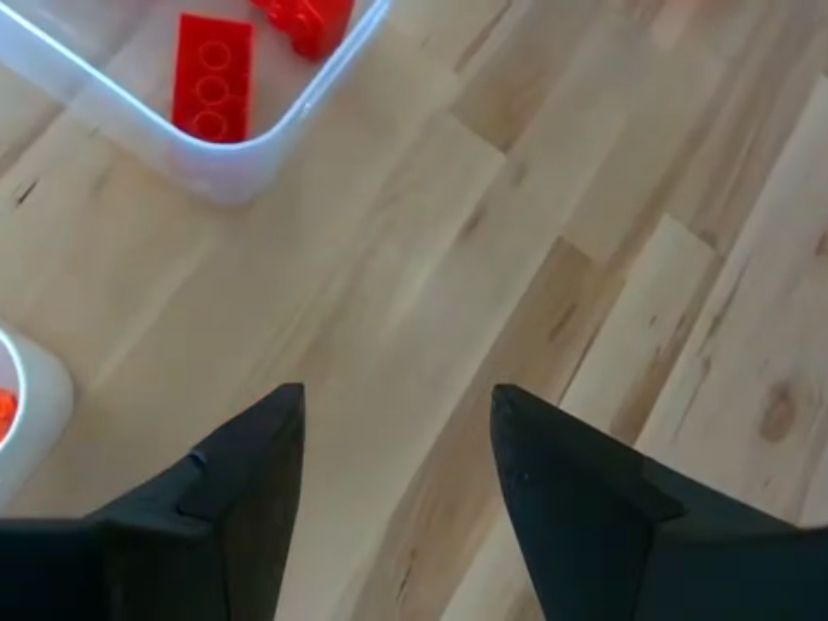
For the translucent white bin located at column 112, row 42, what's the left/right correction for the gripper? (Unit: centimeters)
left: 12.0
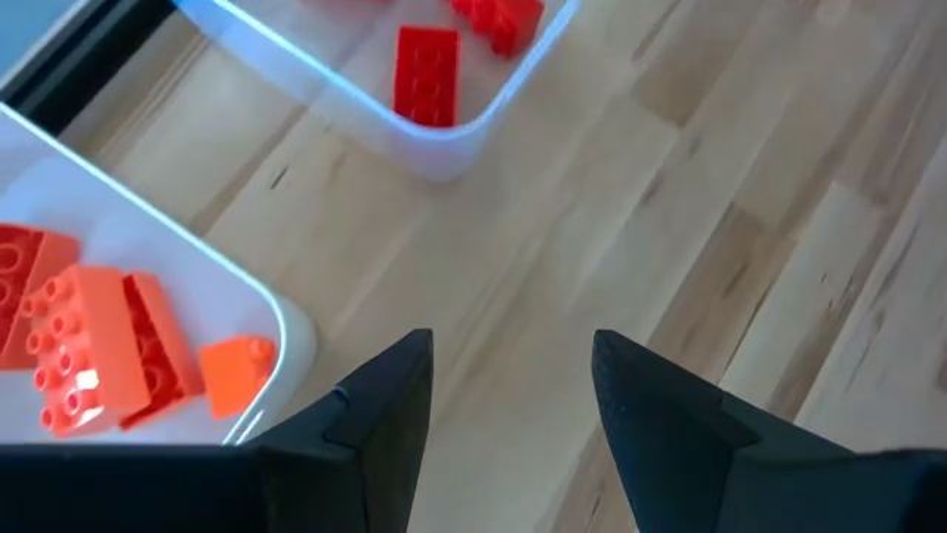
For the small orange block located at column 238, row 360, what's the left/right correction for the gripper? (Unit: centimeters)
left: 11.0
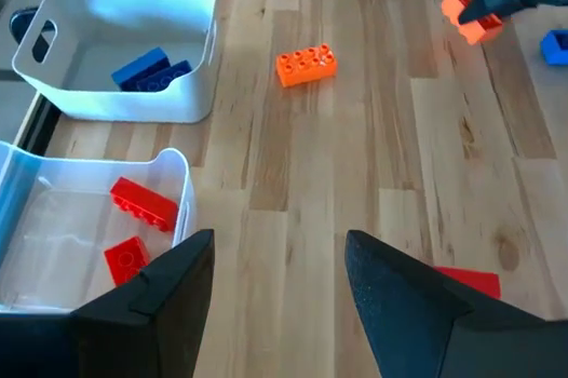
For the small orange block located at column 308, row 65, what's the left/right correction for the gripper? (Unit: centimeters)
right: 4.9
